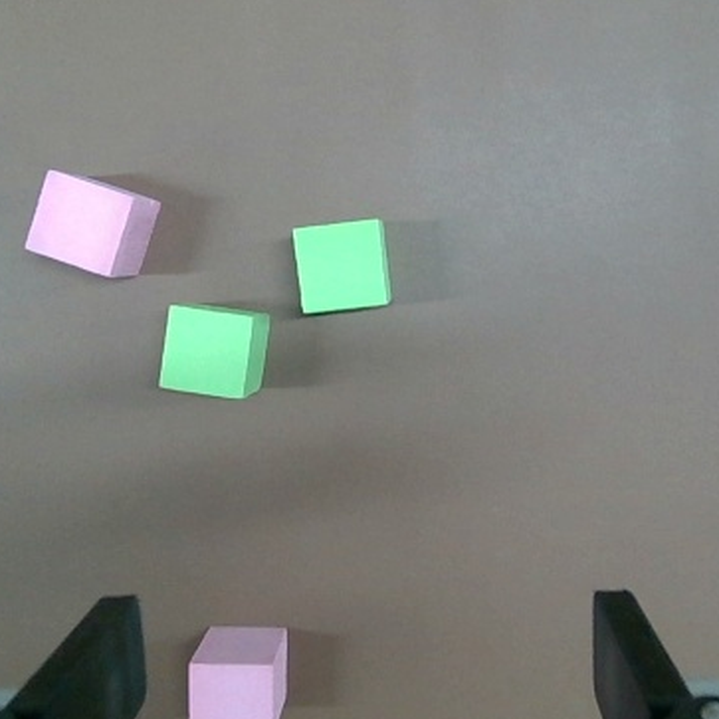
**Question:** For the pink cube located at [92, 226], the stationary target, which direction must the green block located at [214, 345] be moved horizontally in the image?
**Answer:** left

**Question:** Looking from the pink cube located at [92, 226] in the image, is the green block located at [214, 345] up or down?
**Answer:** down

